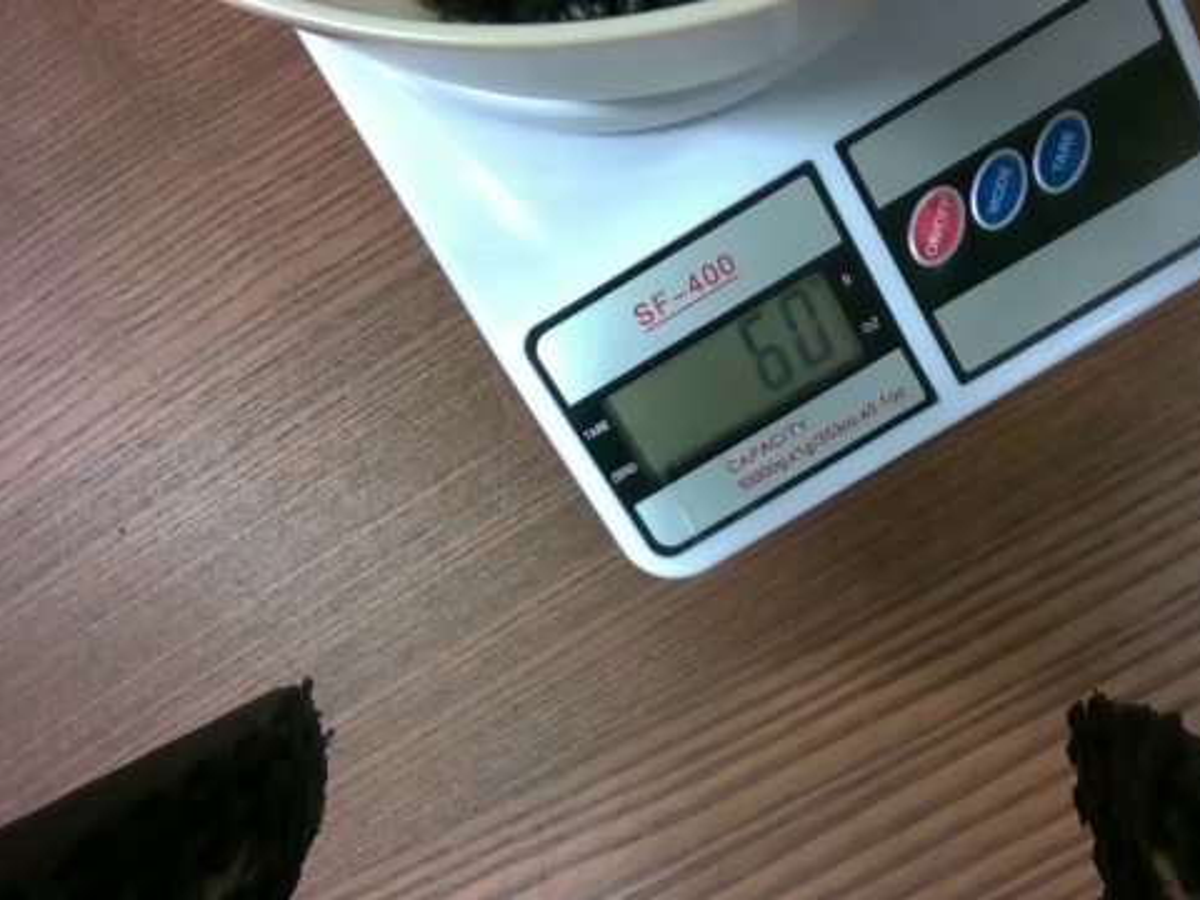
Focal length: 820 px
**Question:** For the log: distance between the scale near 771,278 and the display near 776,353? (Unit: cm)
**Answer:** 1.5 cm

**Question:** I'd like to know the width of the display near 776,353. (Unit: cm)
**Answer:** 2.1 cm

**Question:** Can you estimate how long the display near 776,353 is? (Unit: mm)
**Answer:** 50 mm

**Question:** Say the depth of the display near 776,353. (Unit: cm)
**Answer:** 16.5 cm

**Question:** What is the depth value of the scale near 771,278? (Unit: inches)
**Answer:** 6.4 in

